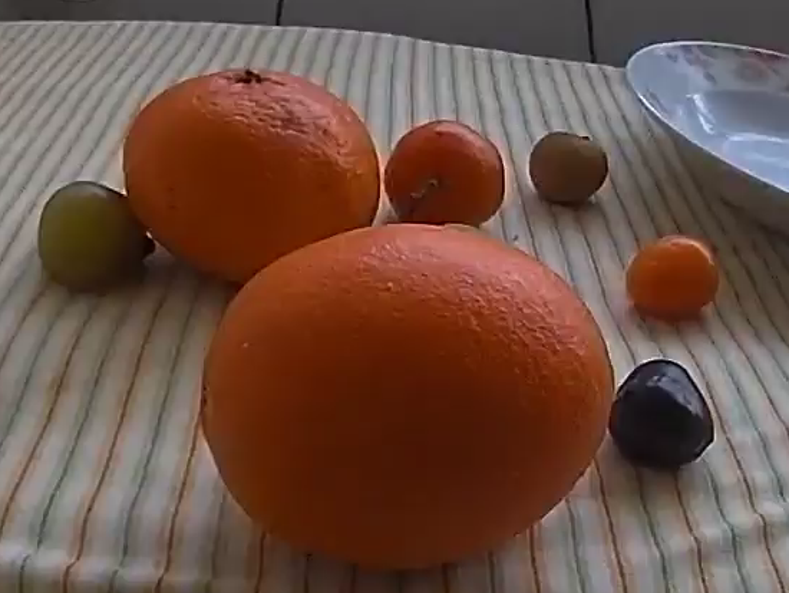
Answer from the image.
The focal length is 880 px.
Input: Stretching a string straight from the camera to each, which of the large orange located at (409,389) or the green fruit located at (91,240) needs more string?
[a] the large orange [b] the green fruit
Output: [b]
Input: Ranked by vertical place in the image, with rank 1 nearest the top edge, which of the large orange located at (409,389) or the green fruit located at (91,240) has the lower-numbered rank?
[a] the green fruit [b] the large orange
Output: [a]
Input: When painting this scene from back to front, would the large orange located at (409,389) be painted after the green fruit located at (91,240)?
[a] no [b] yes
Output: [b]
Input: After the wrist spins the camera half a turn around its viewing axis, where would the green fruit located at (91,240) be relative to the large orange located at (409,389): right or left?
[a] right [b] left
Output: [a]
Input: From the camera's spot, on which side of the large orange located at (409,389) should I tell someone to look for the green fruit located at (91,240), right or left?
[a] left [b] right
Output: [a]
